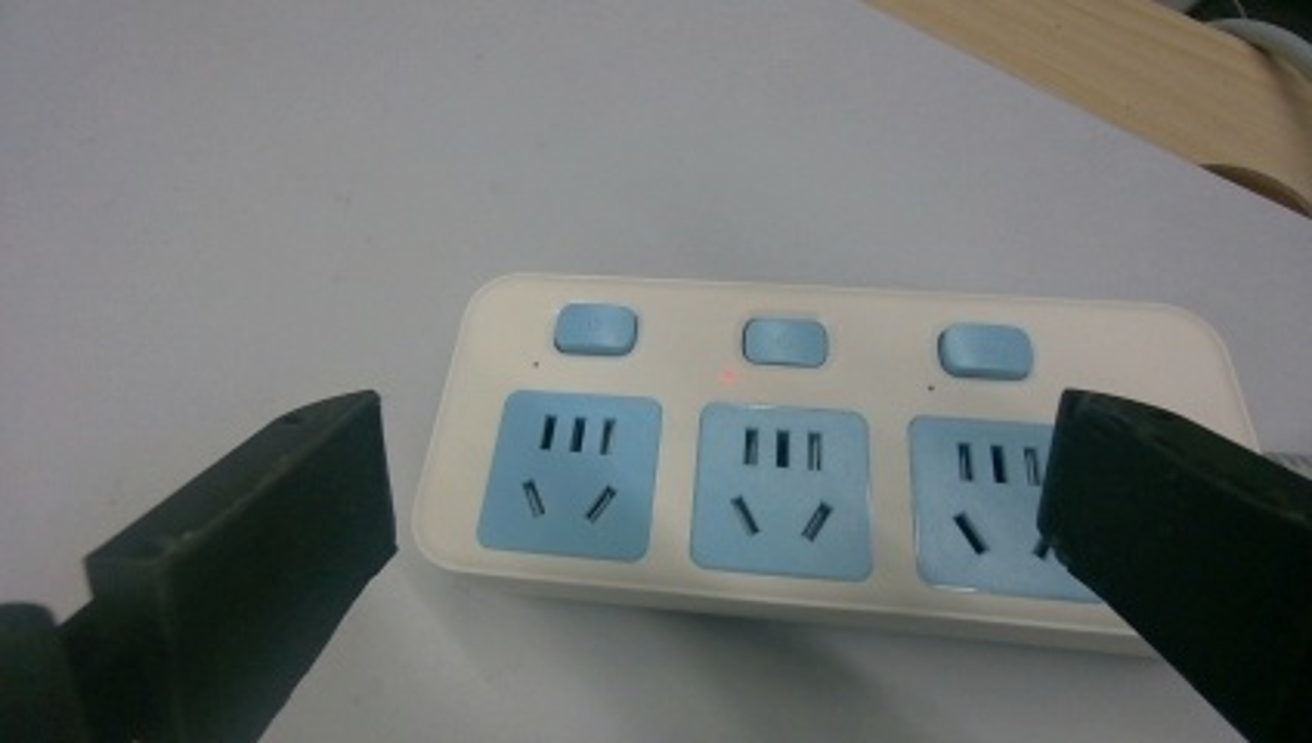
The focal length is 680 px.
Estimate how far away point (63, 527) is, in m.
0.169
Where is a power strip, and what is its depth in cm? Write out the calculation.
Location: (722, 447)
Edges: (821, 619), (853, 293)
Apparent size = √((853 − 821)² + (619 − 293)²) = 328 px
Physical size ≈ 7.0 cm
Distance from the camera = focal length × physical size / apparent size = 680 × 7.0 / 328 = 14.5 cm
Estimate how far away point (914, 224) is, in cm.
19.6
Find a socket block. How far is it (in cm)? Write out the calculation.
Location: (570, 481)
Edges: (493, 466), (653, 481)
Apparent size = √((653 − 493)² + (481 − 466)²) = 161 px
Physical size ≈ 3.3 cm
Distance from the camera = focal length × physical size / apparent size = 680 × 3.3 / 161 = 13.9 cm
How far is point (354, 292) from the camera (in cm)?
19.7
